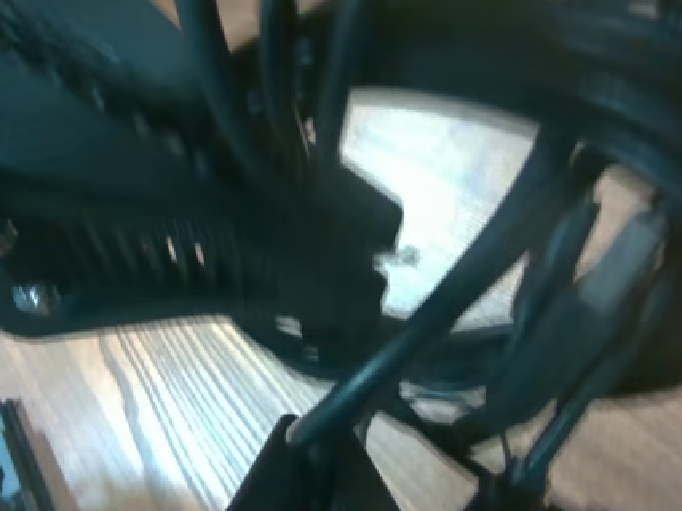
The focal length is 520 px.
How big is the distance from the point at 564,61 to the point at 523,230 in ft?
0.08

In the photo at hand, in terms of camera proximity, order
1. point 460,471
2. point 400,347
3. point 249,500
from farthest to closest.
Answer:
1. point 460,471
2. point 400,347
3. point 249,500

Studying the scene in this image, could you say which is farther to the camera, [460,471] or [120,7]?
[460,471]

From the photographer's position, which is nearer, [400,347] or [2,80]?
[2,80]

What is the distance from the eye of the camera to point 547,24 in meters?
0.07

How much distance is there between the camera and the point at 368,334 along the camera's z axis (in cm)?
9.2

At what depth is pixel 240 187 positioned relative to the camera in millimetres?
76

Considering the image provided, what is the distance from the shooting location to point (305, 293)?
0.08 m

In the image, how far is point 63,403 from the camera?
463mm

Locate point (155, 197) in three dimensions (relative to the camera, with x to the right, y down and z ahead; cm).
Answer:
(-2.5, -0.8, 6.9)

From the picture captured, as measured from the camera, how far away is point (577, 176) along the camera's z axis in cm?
7.4

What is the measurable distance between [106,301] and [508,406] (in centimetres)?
7.2

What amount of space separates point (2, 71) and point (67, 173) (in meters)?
0.02

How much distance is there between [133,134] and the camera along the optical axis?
69mm

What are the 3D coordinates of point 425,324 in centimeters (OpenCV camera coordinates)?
(1.3, 1.1, 8.3)

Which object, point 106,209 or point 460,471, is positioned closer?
point 106,209

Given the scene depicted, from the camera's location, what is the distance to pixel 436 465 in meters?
0.30

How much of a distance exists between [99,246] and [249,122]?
0.03 meters

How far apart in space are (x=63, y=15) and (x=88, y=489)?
43.7 centimetres

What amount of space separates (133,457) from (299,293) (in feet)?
1.27

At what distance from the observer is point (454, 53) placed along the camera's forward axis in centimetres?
6.7

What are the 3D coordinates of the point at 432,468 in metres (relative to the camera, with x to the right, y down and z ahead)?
(0.052, 0.122, 0.299)

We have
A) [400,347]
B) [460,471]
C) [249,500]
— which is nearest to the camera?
[249,500]
